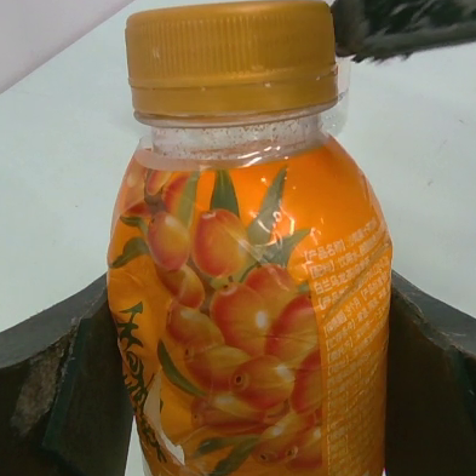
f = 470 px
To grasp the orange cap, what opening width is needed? 1.9 cm
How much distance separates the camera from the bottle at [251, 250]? 8.4 cm
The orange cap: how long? 4.0 cm
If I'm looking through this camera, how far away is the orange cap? 8.3 cm
